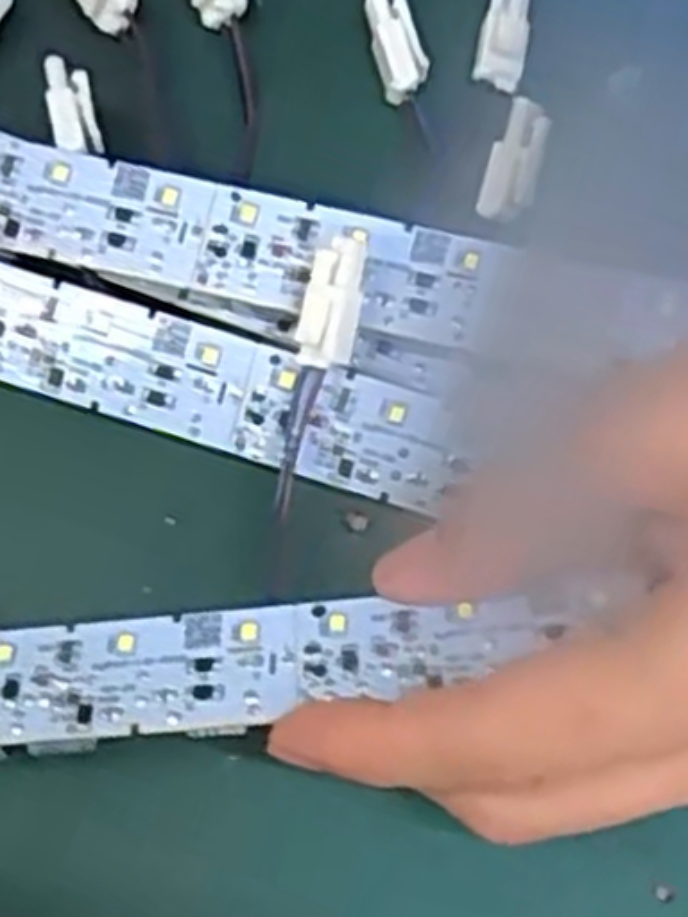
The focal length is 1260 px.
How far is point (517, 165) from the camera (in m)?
0.269
